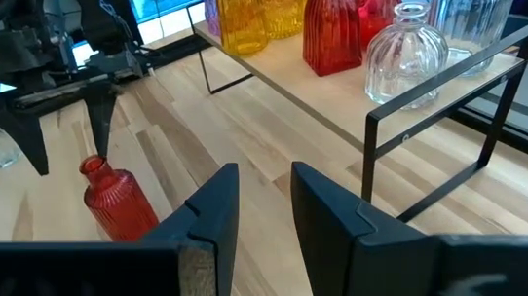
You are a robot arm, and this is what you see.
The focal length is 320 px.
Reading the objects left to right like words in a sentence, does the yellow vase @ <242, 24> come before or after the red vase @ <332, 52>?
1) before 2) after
1) before
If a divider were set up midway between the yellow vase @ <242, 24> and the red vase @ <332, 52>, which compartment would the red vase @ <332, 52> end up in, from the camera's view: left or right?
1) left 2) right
2) right
